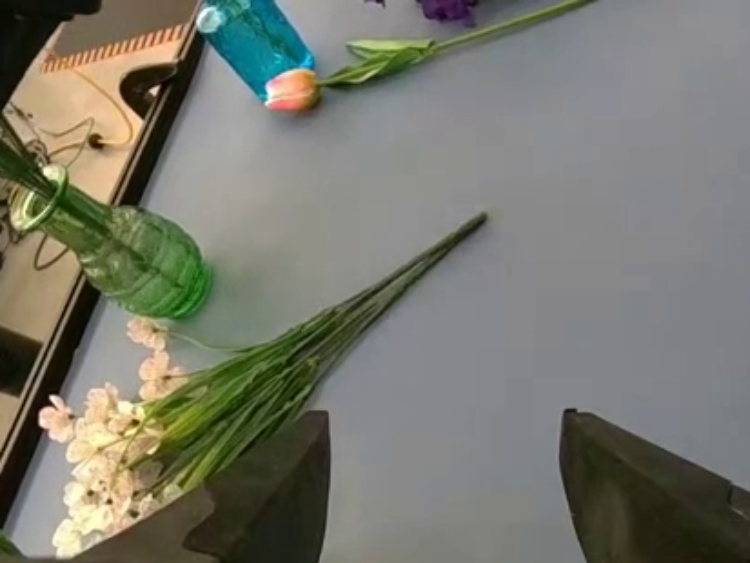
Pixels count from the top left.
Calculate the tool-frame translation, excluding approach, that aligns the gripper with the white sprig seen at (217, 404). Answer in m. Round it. left 0.12 m / down 0.11 m
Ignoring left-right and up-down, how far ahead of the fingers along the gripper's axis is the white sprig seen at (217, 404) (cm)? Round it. approximately 24 cm
